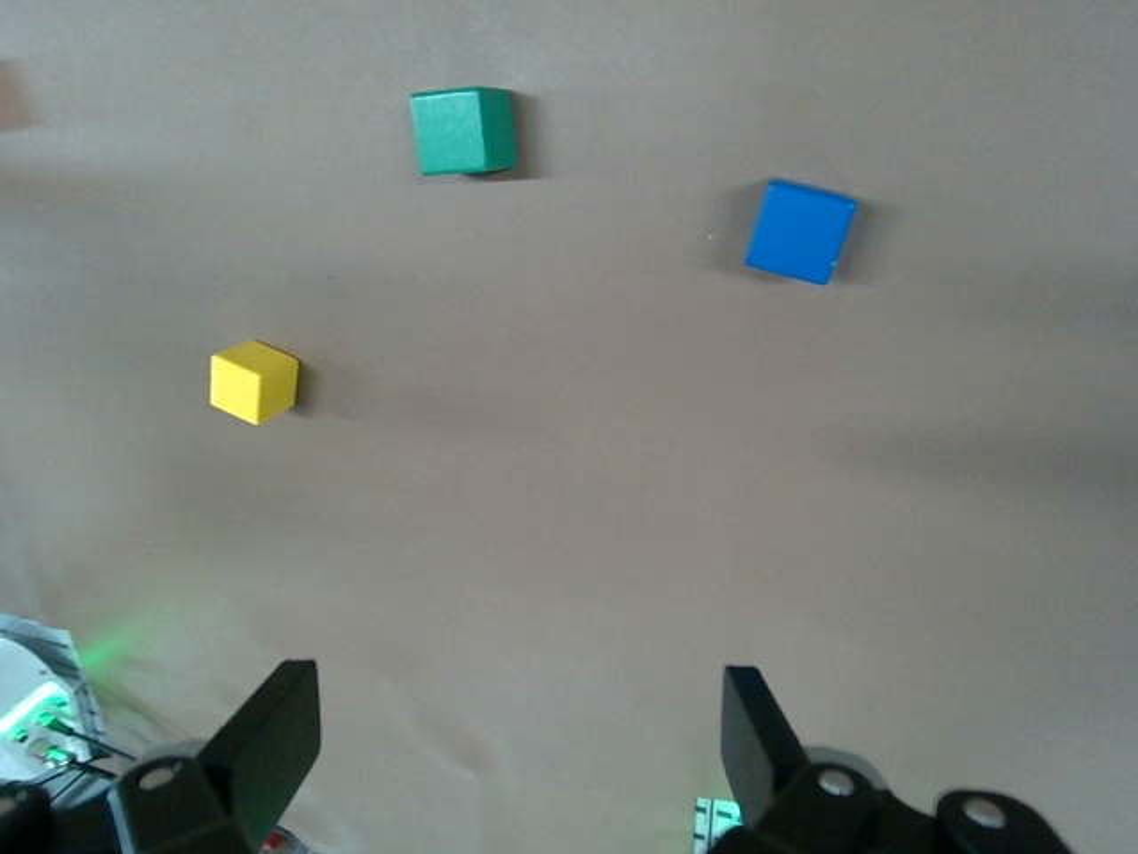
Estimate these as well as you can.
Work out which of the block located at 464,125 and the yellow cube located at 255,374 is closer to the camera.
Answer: the block
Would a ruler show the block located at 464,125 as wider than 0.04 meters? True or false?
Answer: true
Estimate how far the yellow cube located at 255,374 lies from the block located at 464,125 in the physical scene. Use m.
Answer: around 0.278 meters
